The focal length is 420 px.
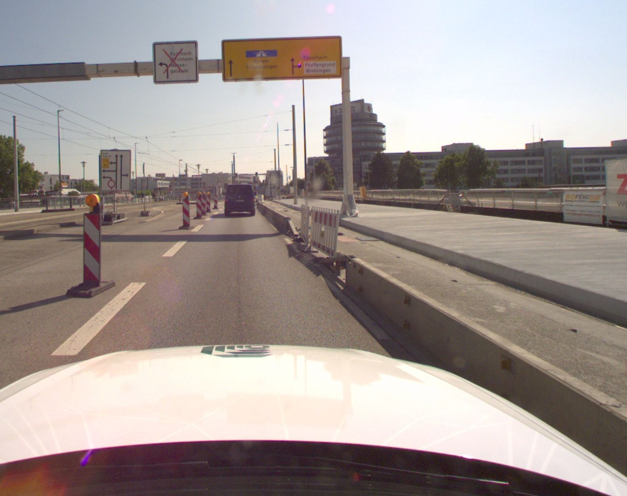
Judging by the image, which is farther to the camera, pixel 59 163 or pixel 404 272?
pixel 59 163

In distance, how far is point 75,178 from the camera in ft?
57.7

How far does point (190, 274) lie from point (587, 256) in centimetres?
705

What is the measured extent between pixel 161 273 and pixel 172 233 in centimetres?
731

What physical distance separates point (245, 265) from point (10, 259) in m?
5.32

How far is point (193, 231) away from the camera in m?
15.1

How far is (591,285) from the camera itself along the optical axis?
21.3 ft

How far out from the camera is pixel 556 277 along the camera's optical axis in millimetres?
6993

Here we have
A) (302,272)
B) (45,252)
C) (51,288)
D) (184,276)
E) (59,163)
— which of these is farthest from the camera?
(59,163)

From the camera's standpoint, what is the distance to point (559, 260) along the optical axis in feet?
27.2

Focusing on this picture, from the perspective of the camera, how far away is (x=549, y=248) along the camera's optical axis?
9.66 m

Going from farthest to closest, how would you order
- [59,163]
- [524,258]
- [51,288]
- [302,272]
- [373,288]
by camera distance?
[59,163], [524,258], [302,272], [51,288], [373,288]

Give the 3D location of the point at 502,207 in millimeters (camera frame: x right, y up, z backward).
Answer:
(7476, 1745, -18917)

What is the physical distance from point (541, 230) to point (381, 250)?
4.99 metres

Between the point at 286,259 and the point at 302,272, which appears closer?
the point at 302,272

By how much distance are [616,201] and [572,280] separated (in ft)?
28.1

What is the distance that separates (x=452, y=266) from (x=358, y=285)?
399 centimetres

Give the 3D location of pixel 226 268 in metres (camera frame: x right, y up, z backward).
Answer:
(-1.68, -0.39, -7.99)

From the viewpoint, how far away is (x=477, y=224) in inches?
588

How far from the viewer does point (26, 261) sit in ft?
26.3

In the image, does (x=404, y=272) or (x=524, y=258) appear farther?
(x=524, y=258)

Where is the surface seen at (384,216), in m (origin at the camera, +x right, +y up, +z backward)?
(2.98, 1.46, -19.63)

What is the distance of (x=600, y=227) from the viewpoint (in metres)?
13.2
